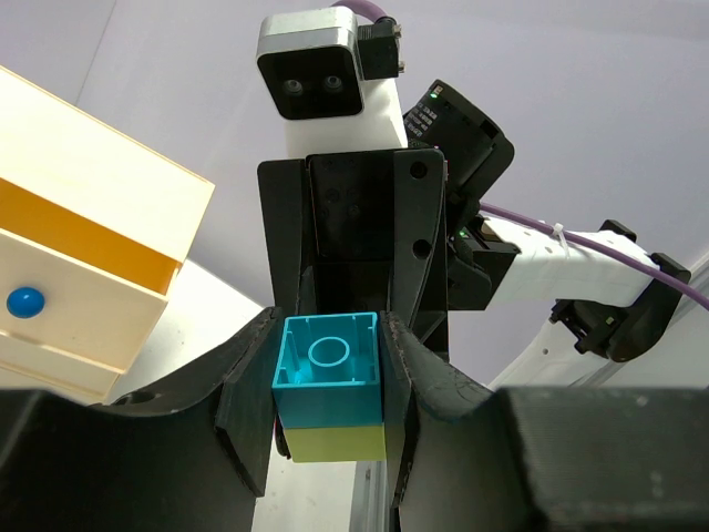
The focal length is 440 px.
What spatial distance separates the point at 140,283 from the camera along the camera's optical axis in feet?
1.088

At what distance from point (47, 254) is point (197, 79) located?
0.556 m

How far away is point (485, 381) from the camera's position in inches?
35.04

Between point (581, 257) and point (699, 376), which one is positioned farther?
point (699, 376)

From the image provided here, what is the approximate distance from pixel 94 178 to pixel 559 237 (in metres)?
0.389

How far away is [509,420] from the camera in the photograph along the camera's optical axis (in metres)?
0.039

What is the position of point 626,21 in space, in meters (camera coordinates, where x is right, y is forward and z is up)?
(0.405, 0.622, 0.359)

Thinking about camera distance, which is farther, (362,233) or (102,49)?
(102,49)

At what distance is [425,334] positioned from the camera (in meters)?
0.193

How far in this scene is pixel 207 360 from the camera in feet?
0.317

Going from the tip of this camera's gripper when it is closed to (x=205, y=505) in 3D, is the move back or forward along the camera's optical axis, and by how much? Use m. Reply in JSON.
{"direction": "back", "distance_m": 0.076}

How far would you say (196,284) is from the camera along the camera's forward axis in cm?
72.7

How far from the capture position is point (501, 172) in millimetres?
289

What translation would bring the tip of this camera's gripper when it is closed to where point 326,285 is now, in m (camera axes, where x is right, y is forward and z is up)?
(-0.005, 0.068, 0.009)

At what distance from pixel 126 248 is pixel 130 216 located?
27mm

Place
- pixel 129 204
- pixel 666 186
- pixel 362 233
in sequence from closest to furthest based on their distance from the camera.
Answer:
pixel 362 233 → pixel 129 204 → pixel 666 186

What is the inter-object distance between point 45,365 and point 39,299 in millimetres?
116

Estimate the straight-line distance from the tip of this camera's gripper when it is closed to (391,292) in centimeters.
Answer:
3.8

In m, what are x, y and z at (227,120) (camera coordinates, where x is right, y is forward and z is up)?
(-0.201, 0.736, 0.255)

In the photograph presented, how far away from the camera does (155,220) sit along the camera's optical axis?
0.349 meters

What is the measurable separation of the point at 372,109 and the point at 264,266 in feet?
2.160

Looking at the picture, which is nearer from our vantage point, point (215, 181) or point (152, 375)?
point (152, 375)

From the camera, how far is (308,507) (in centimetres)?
51.6

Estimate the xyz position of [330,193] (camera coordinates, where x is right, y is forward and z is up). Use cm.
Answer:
(-0.7, 20.4, 3.6)

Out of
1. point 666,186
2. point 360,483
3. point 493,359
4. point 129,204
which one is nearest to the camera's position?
point 129,204

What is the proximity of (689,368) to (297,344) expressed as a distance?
755 millimetres

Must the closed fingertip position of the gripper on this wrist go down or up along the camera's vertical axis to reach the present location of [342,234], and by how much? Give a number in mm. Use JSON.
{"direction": "up", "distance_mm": 34}
